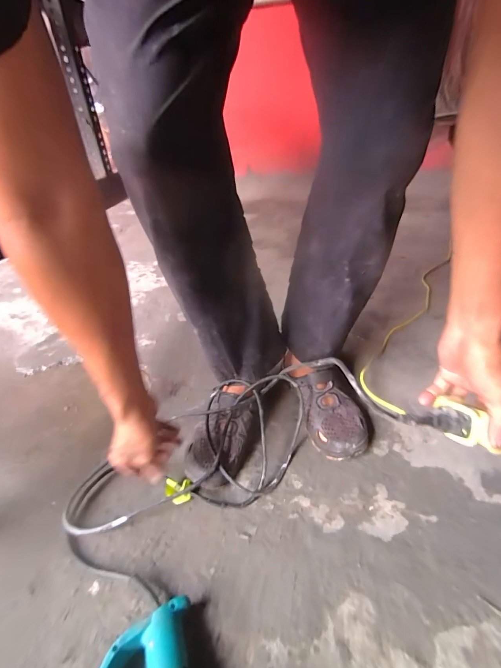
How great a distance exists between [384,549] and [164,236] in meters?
0.519

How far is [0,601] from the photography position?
0.412 m

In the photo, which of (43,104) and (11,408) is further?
(11,408)

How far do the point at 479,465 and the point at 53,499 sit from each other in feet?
2.358

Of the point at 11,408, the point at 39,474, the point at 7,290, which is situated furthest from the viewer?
the point at 7,290

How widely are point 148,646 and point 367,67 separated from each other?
648 millimetres

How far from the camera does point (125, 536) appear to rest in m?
0.472

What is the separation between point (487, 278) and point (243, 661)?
496 mm

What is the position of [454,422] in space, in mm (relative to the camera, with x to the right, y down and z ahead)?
(247, 107, 378)

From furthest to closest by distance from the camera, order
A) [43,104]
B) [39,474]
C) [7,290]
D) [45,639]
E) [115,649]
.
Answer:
[7,290], [39,474], [45,639], [115,649], [43,104]

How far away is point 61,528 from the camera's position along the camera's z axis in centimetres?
48.3

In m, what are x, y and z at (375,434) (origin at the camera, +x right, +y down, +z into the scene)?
(0.235, 0.189, 0.588)

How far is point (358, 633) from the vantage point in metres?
0.365

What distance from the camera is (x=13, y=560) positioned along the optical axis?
1.480ft

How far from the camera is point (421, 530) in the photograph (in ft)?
1.489

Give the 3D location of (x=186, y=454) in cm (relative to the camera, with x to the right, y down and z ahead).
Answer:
(-11.4, 21.5, 55.7)

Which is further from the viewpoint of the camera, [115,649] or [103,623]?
[103,623]

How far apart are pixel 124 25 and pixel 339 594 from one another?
682mm

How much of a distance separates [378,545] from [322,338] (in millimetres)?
314

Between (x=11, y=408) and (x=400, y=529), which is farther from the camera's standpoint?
(x=11, y=408)

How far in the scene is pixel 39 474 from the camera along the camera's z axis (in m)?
0.568

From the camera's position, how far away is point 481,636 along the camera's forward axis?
1.149 feet

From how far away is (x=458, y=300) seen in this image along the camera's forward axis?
0.350 meters
